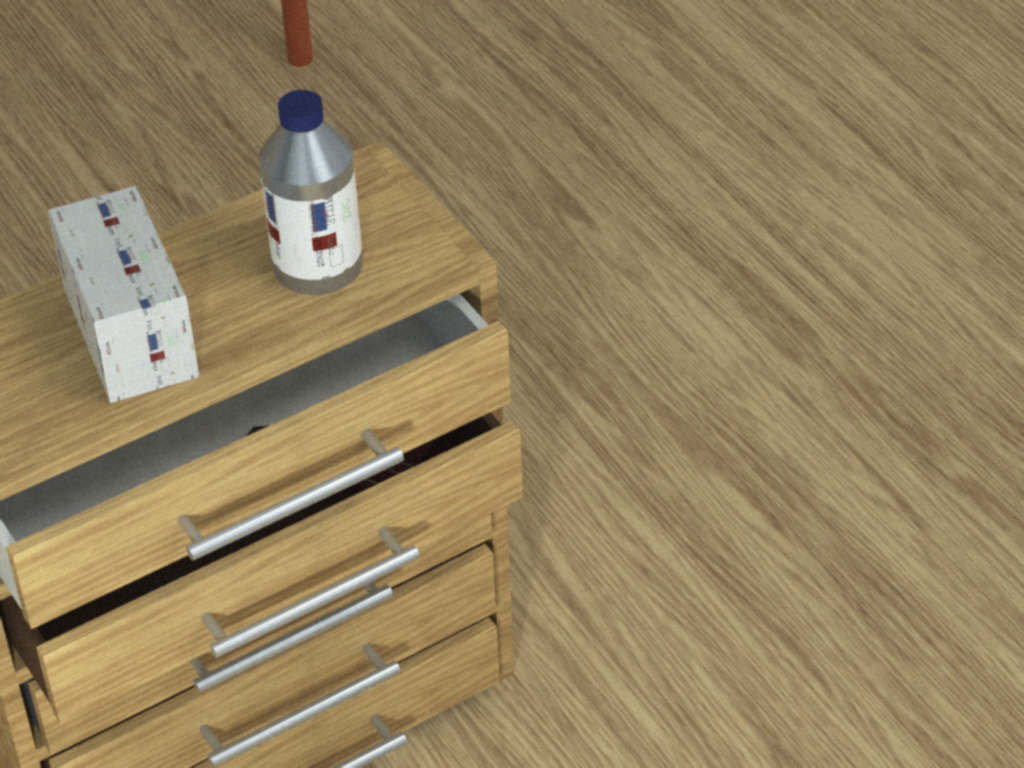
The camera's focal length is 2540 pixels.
Prompt: Could you estimate how far the box @ 124,294 is from the camera, in metres? Just the number.
Response: 1.69

Prompt: Could you estimate how far the bottle @ 310,199 is from the camera, in metres? Just the number.
Response: 1.73

Prompt: Could you estimate how far the spot at pixel 754,364 is from the camera, in metres? Just the number.
Response: 2.40

Prompt: Could you estimate how far the spot at pixel 915,419 is from the camera, in metres? Just the number.
Response: 2.35

